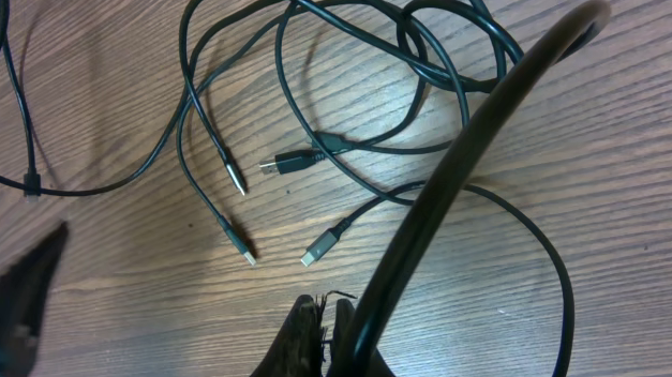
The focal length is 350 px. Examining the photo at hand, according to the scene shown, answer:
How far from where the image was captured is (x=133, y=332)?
14.23 inches

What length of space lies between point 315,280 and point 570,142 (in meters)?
0.210

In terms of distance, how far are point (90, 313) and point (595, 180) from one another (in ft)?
1.578

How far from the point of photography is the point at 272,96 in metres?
0.268

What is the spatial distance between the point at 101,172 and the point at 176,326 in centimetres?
16.7

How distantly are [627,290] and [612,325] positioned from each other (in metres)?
0.027

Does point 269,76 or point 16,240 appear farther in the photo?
point 16,240

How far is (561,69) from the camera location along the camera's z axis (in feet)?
0.710

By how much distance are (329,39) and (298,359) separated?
232 millimetres

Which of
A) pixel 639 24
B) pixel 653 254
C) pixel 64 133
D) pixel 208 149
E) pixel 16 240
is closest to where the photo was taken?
pixel 639 24

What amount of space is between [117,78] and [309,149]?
187mm

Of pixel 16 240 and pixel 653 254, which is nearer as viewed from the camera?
pixel 653 254

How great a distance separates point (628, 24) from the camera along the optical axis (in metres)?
0.203

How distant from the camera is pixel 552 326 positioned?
9.85 inches

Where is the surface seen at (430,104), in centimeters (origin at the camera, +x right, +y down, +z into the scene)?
(6.5, -5.8, 24.0)

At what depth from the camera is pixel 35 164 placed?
1.141ft

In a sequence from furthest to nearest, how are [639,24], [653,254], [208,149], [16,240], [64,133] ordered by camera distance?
[16,240] → [64,133] → [208,149] → [653,254] → [639,24]

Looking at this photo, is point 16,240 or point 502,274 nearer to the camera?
point 502,274

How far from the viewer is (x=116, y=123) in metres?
0.312

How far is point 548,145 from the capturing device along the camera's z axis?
22.7cm

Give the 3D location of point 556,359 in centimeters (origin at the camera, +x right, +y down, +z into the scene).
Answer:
(16.2, 12.5, 25.4)

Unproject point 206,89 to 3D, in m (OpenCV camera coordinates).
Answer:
(-0.106, -0.081, 0.281)

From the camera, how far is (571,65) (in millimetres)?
215
